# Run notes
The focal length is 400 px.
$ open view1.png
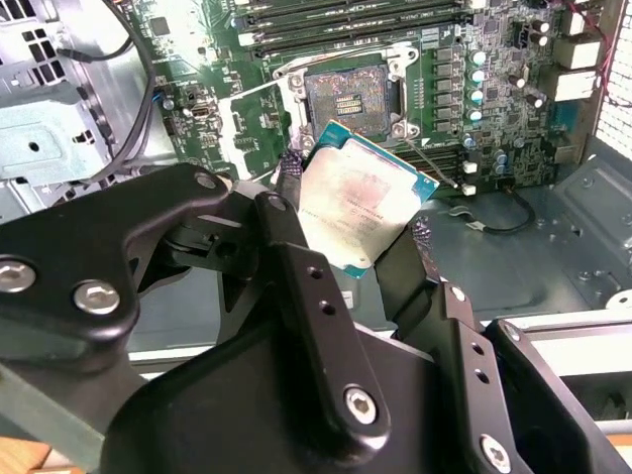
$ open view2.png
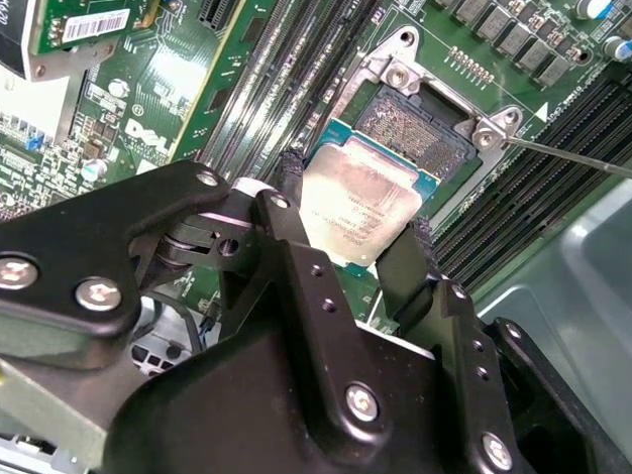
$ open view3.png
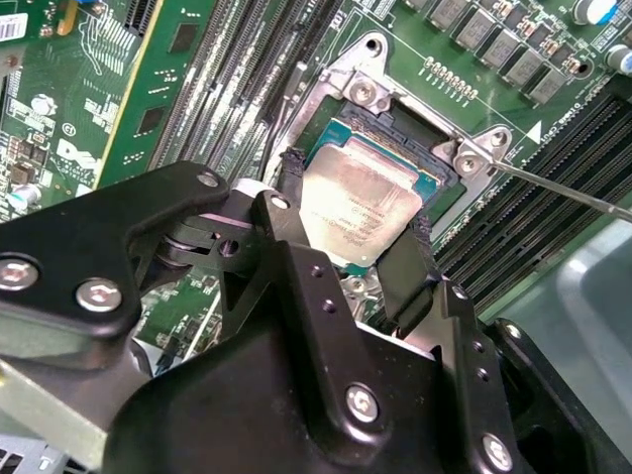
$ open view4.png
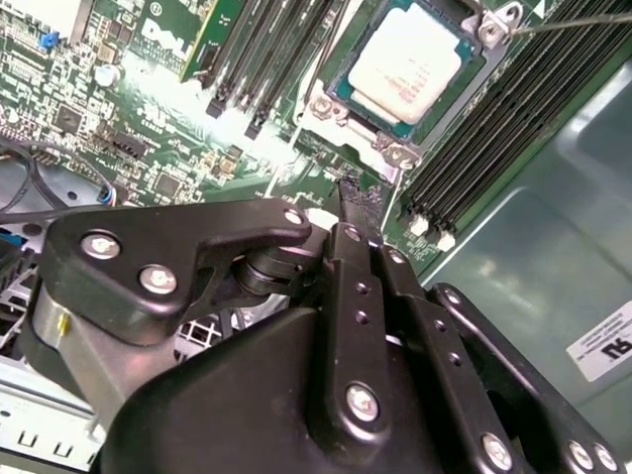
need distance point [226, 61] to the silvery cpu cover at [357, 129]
2.8 in.
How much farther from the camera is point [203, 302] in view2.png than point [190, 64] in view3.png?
4.3 in.
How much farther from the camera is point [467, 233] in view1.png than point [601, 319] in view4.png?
6.1 in.
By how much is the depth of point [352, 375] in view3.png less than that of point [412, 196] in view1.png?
2.9 in.
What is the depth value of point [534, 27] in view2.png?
5.8 in.
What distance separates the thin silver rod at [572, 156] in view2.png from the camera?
5.3 in.
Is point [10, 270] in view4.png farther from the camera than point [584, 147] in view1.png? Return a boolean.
False
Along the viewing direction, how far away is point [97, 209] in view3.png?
3.0 in.
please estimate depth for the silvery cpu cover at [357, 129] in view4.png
8.0 in.
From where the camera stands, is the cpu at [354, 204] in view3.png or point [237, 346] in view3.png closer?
Point [237, 346] in view3.png.
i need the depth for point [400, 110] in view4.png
7.8 in.
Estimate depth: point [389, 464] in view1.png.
2.5 in.
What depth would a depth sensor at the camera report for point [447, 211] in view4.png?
9.3 in.
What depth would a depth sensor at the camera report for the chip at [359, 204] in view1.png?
5.6 in.
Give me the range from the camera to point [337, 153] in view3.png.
5.3 in.
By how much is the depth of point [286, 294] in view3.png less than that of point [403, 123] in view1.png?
8.7 in.
